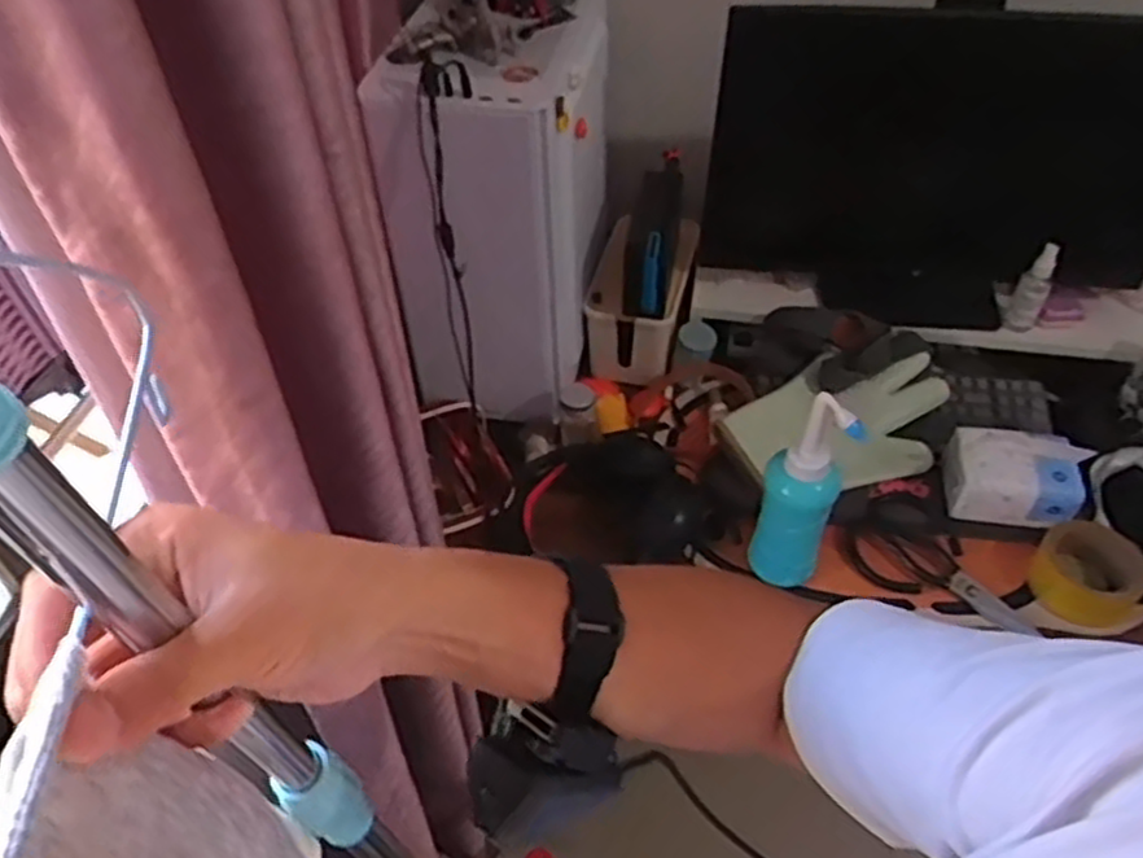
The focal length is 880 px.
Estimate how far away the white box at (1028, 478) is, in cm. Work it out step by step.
Edge pixels: (941, 473), (1087, 488)
True span ≈ 15.9 cm
Apparent span = √((1087 − 941)² + (488 − 473)²) = 147 px
Distance from the camera = focal length × true span ÷ apparent span = 880 × 15.9 ÷ 147 = 95.2 cm
